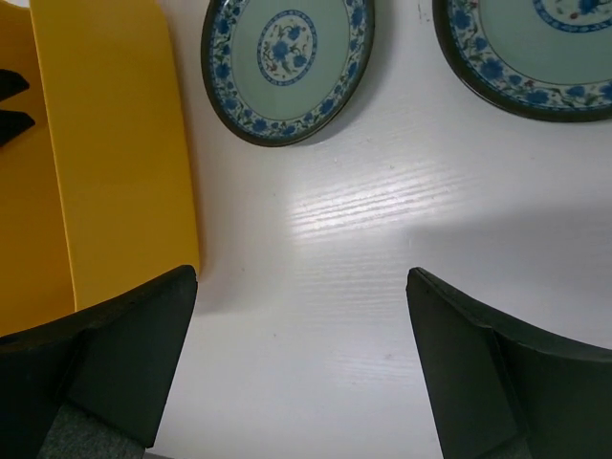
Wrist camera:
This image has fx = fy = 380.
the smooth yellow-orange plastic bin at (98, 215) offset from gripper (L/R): Left: 146 mm.
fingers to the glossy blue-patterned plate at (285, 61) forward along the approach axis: 195 mm.
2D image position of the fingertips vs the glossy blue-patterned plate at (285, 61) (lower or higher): Lower.
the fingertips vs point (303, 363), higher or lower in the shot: Higher.
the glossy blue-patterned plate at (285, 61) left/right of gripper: Left.
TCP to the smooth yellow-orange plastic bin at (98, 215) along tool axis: 92 mm.
